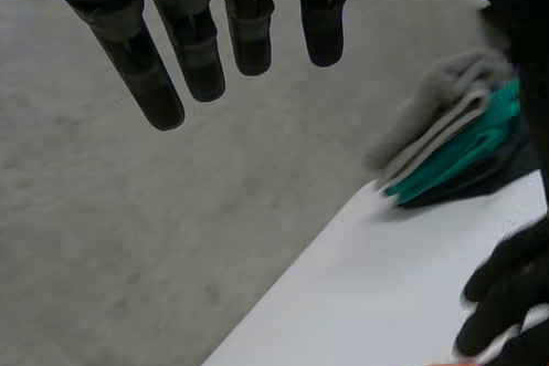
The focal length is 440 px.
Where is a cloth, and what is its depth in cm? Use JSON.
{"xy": [453, 92], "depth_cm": 53.7}
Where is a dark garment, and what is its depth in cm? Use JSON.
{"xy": [513, 160], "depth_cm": 55.8}
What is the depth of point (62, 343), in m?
0.558
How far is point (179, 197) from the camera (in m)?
0.697
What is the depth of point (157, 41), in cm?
71.4
